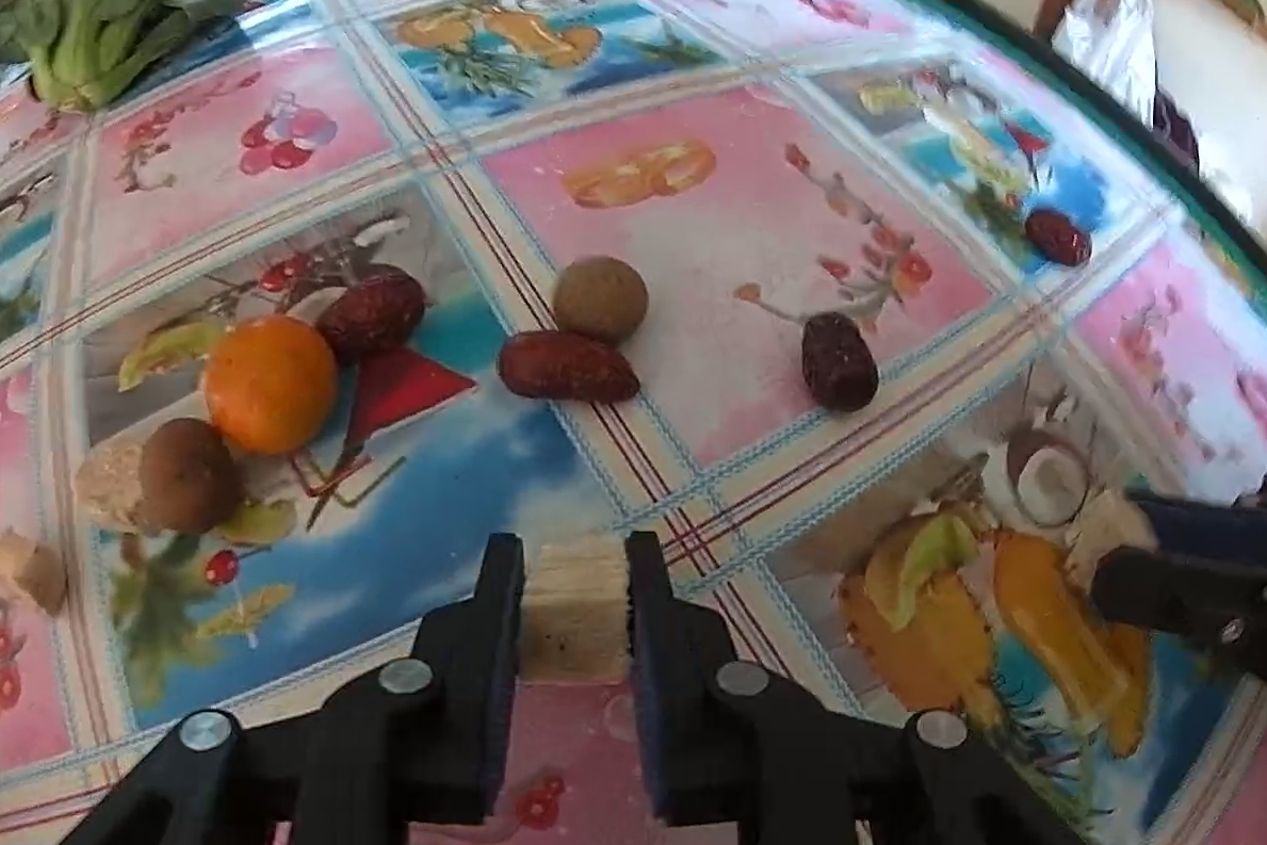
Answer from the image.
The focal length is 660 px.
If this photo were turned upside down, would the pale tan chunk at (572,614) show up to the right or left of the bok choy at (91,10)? left
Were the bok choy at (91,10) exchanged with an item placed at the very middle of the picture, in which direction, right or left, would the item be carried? left
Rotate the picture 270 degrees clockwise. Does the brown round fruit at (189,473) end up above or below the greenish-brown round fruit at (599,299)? below
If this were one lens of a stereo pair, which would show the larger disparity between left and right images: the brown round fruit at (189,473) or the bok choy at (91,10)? the brown round fruit
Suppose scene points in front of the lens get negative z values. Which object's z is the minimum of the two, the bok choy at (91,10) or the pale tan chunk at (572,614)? the bok choy
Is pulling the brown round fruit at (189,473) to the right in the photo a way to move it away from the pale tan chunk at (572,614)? no
